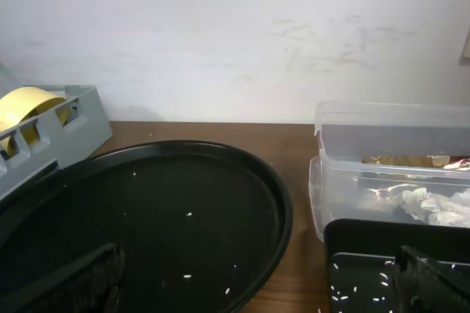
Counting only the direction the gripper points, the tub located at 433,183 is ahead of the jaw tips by 157 mm.
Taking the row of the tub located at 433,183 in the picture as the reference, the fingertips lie below it.
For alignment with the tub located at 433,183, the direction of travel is right.
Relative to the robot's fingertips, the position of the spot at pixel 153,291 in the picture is lower.
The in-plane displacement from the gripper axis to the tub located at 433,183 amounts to 164 mm to the right and 60 mm down.
